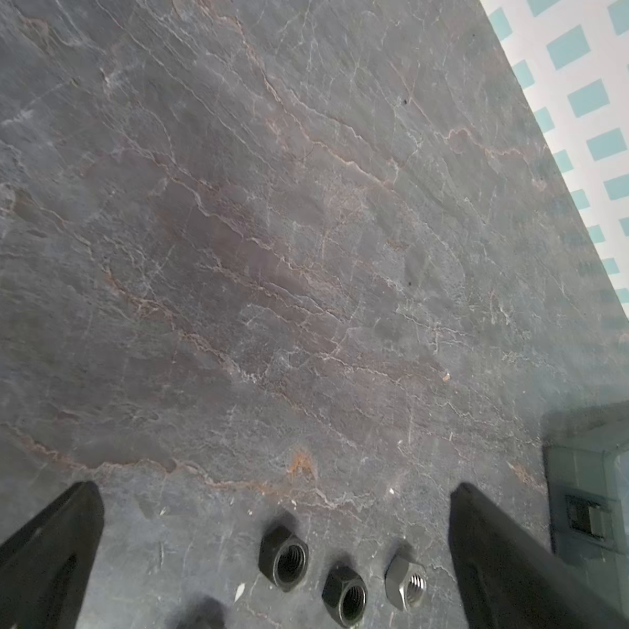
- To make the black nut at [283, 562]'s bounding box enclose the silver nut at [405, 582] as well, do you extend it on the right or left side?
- Right
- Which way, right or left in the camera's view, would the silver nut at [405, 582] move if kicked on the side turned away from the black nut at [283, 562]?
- Left
